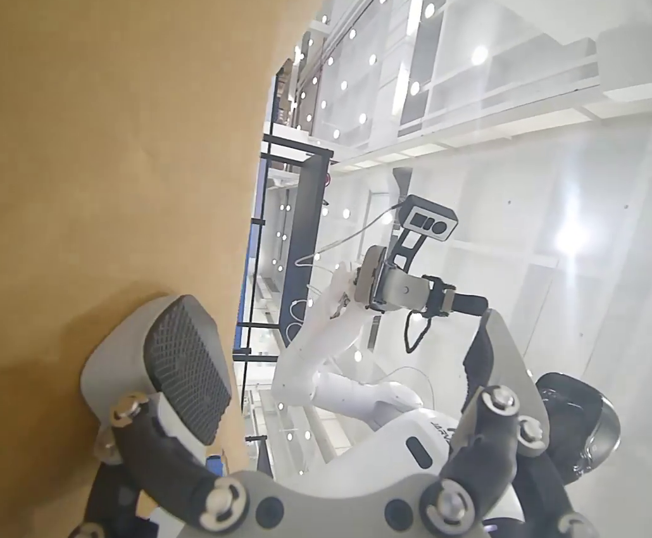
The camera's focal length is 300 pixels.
Which has the lower depth value, the point at column 529, row 295 or the point at column 624, row 534?

The point at column 624, row 534

What's the depth to the point at column 313, row 223?

112 centimeters

Let me know whether the point at column 649, row 459 is farther from the camera than 120 centimeters. True or false?

True

How far away from the viewer does the point at column 559, row 219 sit?

422 centimeters

